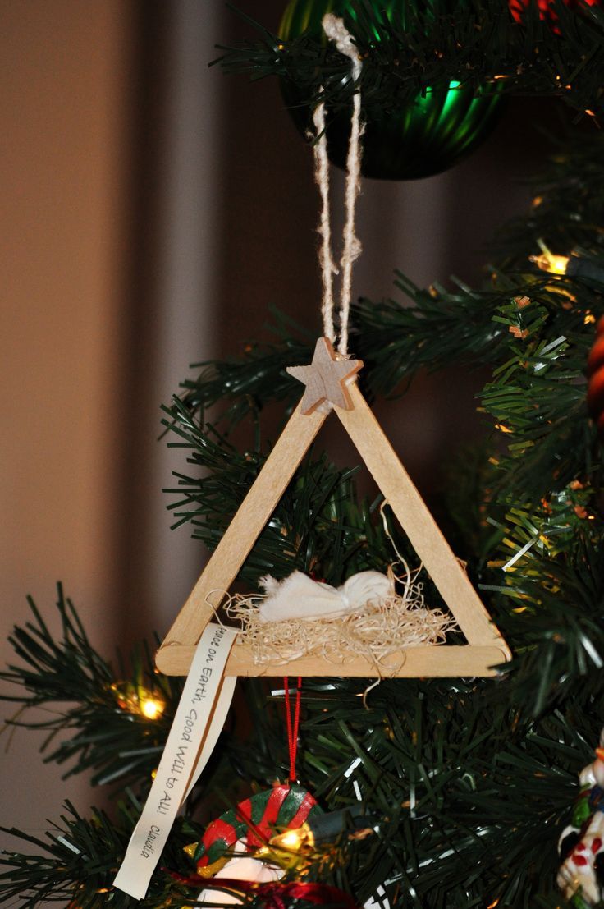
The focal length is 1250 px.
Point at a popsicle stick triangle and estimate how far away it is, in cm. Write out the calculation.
Position in the image: (409, 519)
Endpoints: (229, 525), (501, 636)
Size in pixels = sqrt((501 - 229)^2 + (636 - 525)^2) = 294 px
True size ≈ 9.4 cm
Distance from the camera = focal length * true size / size in pixels = 1250 * 9.4 / 294 = 40.0 cm
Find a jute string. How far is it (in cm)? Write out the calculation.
Position in the image: (351, 195)
Endpoints: (338, 351), (340, 21)
Size in pixels = sqrt((340 - 338)^2 + (351 - 21)^2) = 330 px
True size ≈ 10.8 cm
Distance from the camera = focal length * true size / size in pixels = 1250 * 10.8 / 330 = 40.9 cm
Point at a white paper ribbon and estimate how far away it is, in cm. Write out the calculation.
Position in the image: (181, 755)
Endpoints: (130, 894), (228, 630)
Size in pixels = sqrt((228 - 130)^2 + (894 - 630)^2) = 282 px
True size ≈ 9.1 cm
Distance from the camera = focal length * true size / size in pixels = 1250 * 9.1 / 282 = 40.3 cm
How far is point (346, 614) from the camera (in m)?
0.399
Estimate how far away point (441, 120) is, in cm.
44.6
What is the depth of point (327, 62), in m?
0.389
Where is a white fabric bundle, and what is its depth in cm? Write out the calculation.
Position in the image: (321, 596)
Endpoints: (258, 603), (393, 588)
Size in pixels = sqrt((393 - 258)^2 + (603 - 588)^2) = 136 px
True size ≈ 4.4 cm
Distance from the camera = focal length * true size / size in pixels = 1250 * 4.4 / 136 = 40.4 cm
